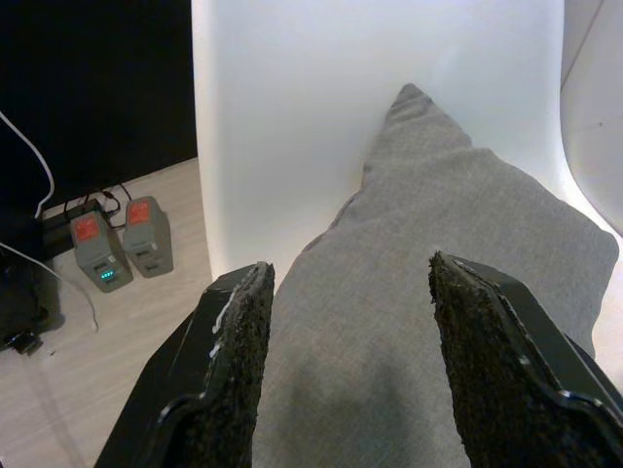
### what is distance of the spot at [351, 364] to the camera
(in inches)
9.5 in.

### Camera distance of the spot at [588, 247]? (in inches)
12.4 in.

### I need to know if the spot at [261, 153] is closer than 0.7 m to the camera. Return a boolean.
True

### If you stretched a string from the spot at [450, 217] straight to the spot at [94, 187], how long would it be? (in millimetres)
964 mm.

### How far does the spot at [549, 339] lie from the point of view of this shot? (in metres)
0.065 m.

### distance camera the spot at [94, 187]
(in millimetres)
992 mm.

